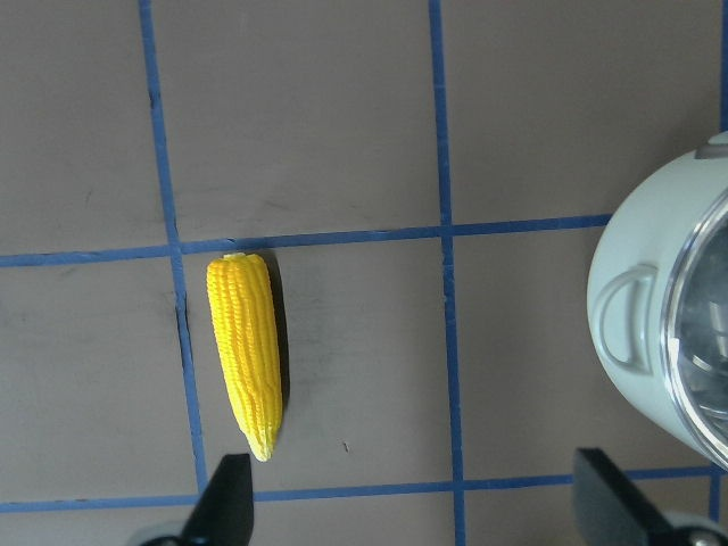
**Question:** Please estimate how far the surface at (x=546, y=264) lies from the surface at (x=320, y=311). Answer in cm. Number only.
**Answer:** 20.5

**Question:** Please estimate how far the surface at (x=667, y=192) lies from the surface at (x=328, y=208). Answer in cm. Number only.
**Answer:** 26.3

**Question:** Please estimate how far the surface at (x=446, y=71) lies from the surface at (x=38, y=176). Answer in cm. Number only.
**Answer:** 36.6

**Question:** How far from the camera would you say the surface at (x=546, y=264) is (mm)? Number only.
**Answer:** 464

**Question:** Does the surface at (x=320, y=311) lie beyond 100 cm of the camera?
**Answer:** no

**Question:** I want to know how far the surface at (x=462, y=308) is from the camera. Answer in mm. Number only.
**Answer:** 471

